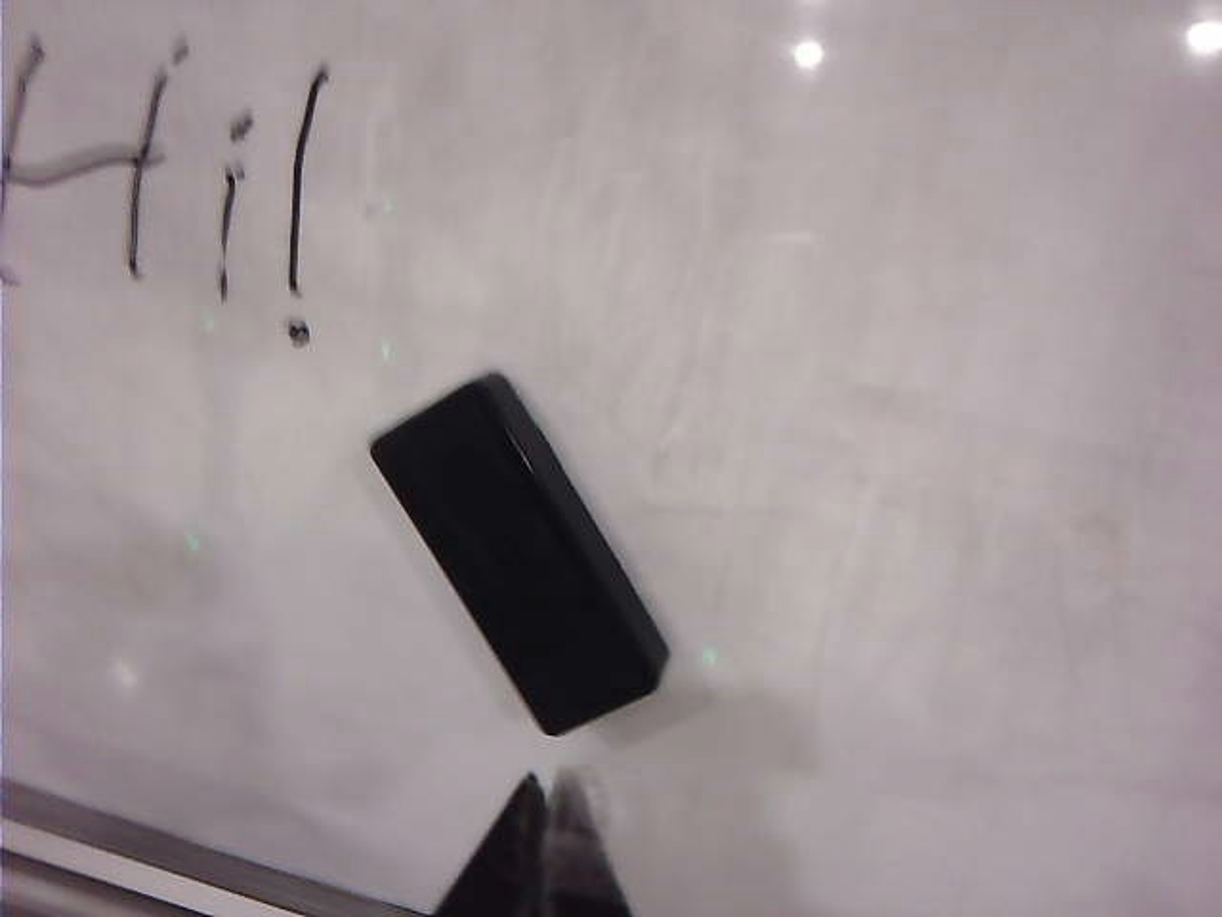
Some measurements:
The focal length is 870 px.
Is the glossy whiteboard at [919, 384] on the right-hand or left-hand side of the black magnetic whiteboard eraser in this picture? right
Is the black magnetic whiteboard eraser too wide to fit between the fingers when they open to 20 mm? Yes.
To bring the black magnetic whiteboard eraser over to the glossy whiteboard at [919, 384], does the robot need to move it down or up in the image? up
